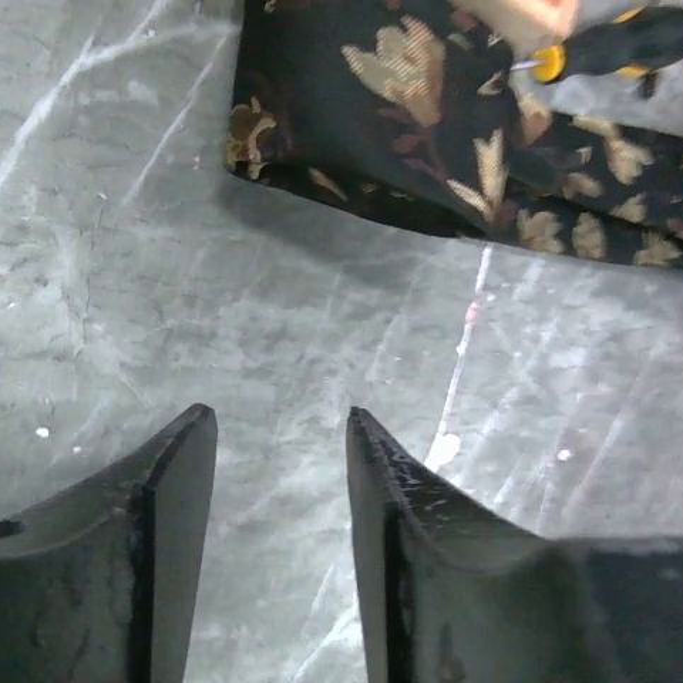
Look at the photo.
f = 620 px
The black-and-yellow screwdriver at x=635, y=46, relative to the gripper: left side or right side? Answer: Right
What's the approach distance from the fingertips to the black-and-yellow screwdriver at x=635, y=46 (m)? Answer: Approx. 0.160 metres
